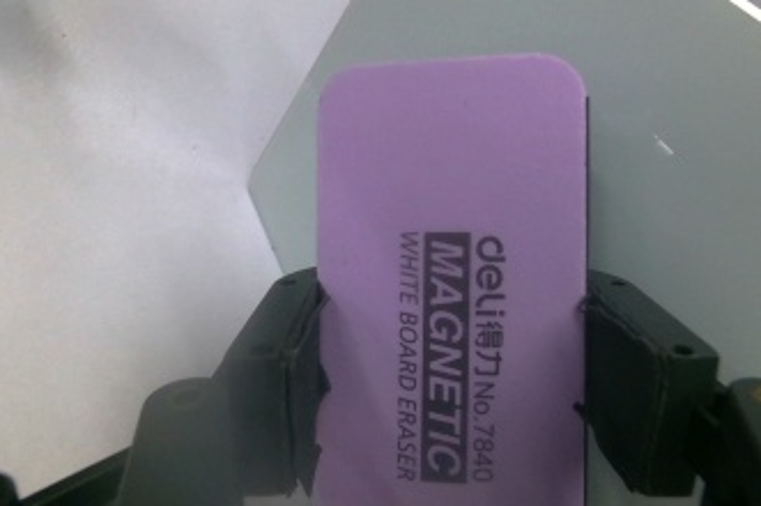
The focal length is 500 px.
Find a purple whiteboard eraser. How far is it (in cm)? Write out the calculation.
Position in the image: (451, 139)
Edges: (329, 302), (579, 304)
Span in pixels = √((579 - 329)² + (304 - 302)²) = 250 px
True span ≈ 4.0 cm
Distance from the camera = focal length · true span / span in pixels = 500 · 4.0 / 250 = 8.0 cm
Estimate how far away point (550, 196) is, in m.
0.08
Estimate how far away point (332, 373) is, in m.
0.08
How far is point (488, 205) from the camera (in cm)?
8.1
